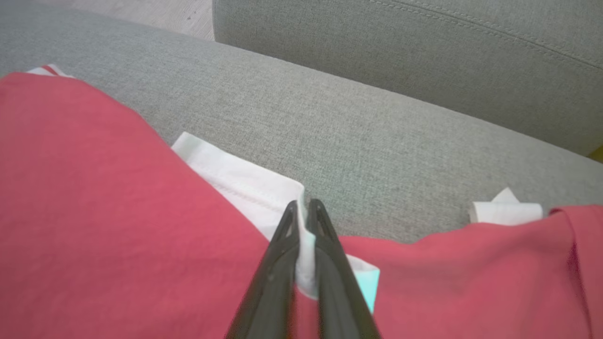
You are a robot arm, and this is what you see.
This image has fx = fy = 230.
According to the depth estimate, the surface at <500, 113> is 270 mm from the camera.
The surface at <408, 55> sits 258 mm from the camera.
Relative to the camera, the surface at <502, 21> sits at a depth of 219 mm.
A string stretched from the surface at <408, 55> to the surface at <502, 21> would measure 91 mm.
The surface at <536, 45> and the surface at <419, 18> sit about 121 mm from each other.
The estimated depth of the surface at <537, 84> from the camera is 240 mm.
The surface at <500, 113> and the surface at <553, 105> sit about 52 mm from each other.
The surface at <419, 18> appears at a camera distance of 234 mm.
